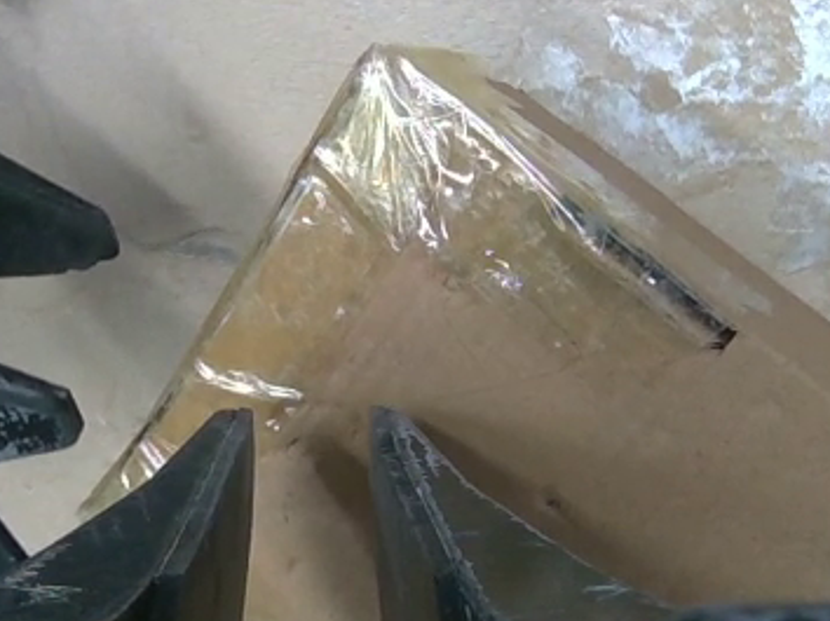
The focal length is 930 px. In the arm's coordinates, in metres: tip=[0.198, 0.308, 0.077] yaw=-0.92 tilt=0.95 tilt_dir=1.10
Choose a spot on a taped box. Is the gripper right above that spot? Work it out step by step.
Taped box: pixel (463, 268)
Where the gripper would land: (329, 423)
Error right in the picture ≈ 0.024 m
Error up in the picture ≈ 0.025 m
Picture right, in the arm's axes = (cos(yaw), sin(yaw)) = (cos(-0.92), sin(-0.92)) = (0.606, -0.796)
Picture up, in the arm's axes = (-sin(yaw), cos(yaw)) = (0.796, 0.606)
Move = error right × picture right + error up × picture up = 0.024 × (0.606, -0.796) + 0.025 × (0.796, 0.606) = (0.034, -0.004) m
Goal = tip + move = (0.198, 0.308) + (0.034, -0.004) = (0.232, 0.304) m
Distance to move = √(0.034² + (-0.004)²) = 0.034 m
Lined up (within 0.02 m)? 0.034 ≥ 0.02, so no
